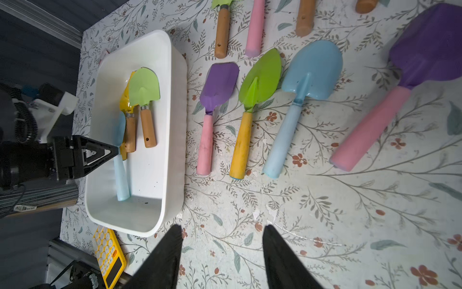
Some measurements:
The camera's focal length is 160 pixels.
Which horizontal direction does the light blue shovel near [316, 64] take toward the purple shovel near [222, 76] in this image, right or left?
left
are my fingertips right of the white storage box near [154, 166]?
yep
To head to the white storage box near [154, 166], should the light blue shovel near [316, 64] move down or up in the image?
down
